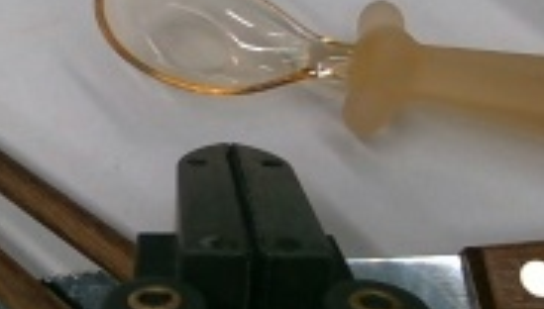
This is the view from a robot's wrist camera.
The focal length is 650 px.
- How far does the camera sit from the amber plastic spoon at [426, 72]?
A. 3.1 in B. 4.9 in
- B
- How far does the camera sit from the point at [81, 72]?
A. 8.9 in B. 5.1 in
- B
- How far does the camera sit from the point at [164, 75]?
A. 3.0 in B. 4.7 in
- B
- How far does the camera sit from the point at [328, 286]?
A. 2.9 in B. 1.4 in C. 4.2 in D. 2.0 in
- A
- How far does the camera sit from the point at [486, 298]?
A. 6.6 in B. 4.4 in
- B
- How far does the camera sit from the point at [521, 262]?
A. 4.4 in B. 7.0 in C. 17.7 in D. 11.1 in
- A
